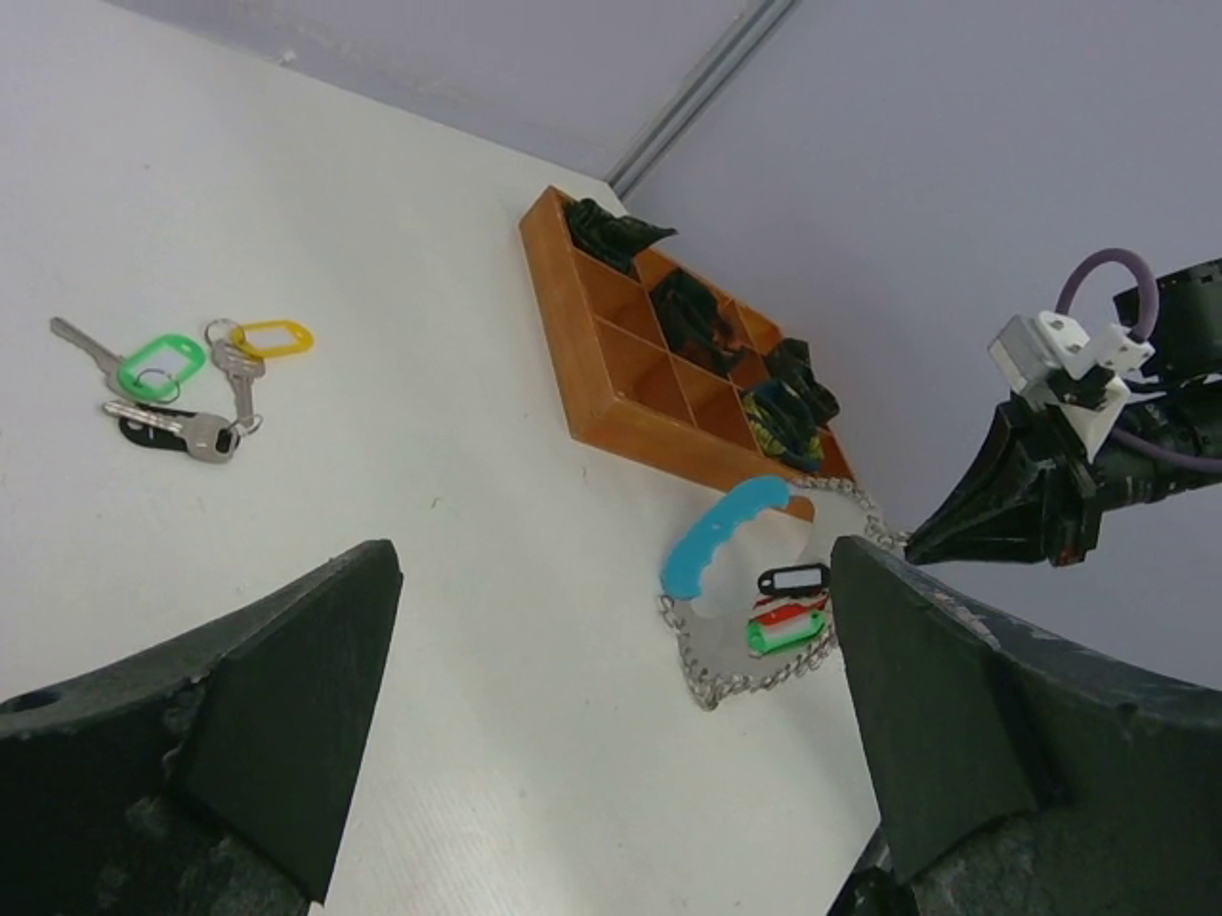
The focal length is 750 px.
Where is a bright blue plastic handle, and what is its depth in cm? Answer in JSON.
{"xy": [757, 495], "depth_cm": 51.8}
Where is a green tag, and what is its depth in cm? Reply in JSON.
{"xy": [155, 373], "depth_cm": 33.6}
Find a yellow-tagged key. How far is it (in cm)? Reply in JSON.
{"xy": [264, 338], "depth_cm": 39.4}
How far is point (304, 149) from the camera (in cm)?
52.5
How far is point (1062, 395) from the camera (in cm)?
37.2
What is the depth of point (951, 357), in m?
0.776
